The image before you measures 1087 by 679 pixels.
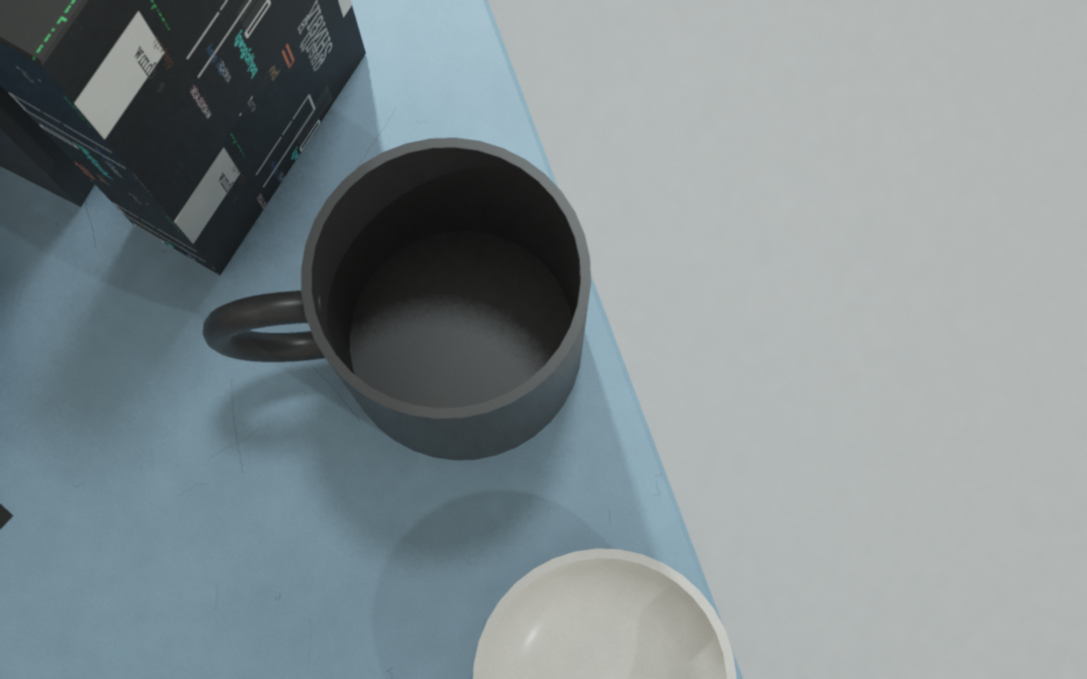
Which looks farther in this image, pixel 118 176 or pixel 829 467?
pixel 829 467

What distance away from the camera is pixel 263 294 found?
0.43 m

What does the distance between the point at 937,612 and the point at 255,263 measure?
97.5cm

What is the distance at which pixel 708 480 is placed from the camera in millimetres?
1359

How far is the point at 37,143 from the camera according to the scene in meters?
0.47

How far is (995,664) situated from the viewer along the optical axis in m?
1.32

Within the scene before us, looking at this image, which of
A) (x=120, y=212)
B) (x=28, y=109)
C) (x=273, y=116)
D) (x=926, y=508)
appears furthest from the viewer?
(x=926, y=508)

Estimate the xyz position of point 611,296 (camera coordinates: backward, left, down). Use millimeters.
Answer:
(-1396, -65, -41)

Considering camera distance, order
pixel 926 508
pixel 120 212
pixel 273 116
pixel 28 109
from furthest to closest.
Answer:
1. pixel 926 508
2. pixel 120 212
3. pixel 273 116
4. pixel 28 109

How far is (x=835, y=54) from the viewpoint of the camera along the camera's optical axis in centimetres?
144.7

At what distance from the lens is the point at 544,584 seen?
18.86 inches

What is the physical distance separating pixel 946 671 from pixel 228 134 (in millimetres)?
1047

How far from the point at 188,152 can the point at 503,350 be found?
13.1cm

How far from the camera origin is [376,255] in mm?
500

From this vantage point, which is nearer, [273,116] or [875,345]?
[273,116]

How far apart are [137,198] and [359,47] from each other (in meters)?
0.11

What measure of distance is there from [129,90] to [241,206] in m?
0.12

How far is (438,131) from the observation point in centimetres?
52.8

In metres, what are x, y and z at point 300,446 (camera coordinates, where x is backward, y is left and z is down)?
(-0.504, 0.083, 0.037)

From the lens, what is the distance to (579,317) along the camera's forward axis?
0.42 m

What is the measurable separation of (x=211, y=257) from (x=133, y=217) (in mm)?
30

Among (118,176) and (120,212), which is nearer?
(118,176)

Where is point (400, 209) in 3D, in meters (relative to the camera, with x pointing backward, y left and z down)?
(-0.476, 0.046, -0.042)
